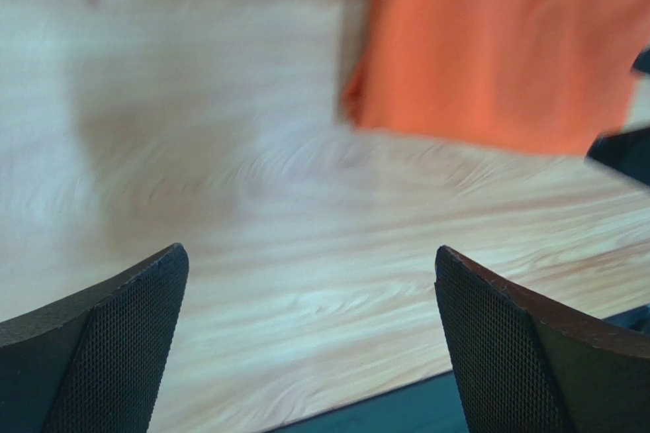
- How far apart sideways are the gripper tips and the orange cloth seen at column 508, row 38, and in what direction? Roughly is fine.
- Right 12 cm
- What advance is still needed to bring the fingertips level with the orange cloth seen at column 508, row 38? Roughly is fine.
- 16 cm
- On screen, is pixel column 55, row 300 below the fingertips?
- Yes
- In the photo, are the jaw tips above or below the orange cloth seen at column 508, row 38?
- Below
